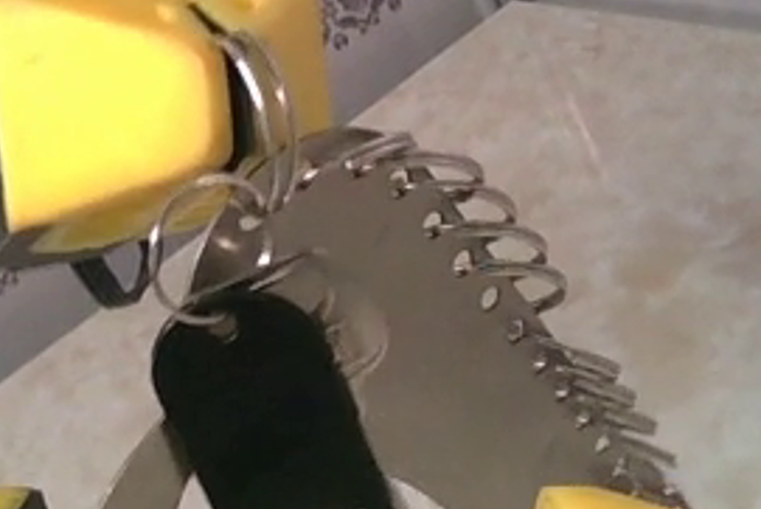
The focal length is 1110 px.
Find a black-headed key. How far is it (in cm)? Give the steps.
Position in the image: (270, 437)
Opposite edges: (196, 483), (358, 411)
Size in pixels = √((358 − 196)² + (483 − 411)²) = 177 px
Real size ≈ 2.6 cm
Distance from the camera = focal length × real size ÷ size in pixels = 1110 × 2.6 ÷ 177 = 16.3 cm
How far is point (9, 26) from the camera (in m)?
0.145
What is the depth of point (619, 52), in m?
0.761
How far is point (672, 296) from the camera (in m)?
0.533
